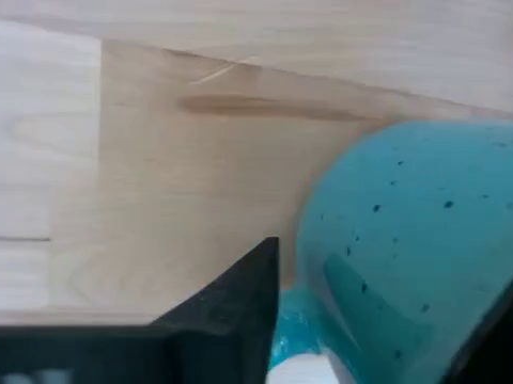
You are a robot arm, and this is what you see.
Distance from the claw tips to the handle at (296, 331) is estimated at 3 centimetres.
